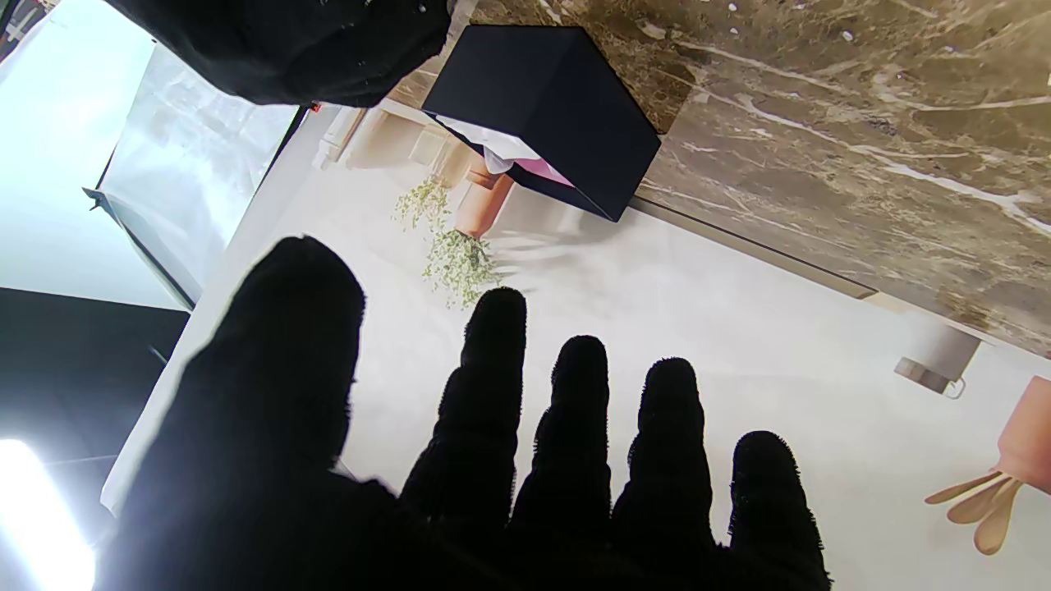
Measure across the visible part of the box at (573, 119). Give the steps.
Actual size ≈ 17.1 cm
Edges: (455, 53), (650, 163)
Size in pixels = √((650 − 455)² + (163 − 53)²) = 224 px
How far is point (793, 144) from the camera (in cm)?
26.9
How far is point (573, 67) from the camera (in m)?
0.274
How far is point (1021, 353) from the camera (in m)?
0.439
